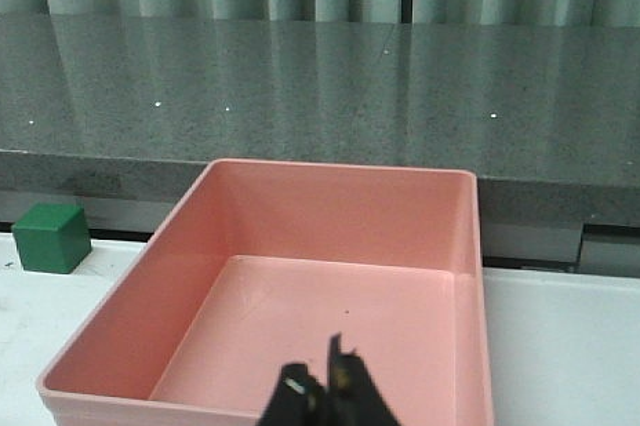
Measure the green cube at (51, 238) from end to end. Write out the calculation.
True span ≈ 6.6 cm
Edges: (51, 204), (51, 272)
Span in pixels = 272 − 204 = 68 px
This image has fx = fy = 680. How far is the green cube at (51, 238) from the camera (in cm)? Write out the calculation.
Depth = focal length × true span / span in pixels = 680 × 6.6 / 68 = 66.0 cm
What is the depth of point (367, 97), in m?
0.810
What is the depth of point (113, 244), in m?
0.693
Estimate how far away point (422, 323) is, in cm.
56.2
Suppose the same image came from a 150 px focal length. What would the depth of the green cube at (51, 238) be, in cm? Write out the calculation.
Depth = focal length × true span / span in pixels = 150 × 6.6 / 68 = 14.6 cm
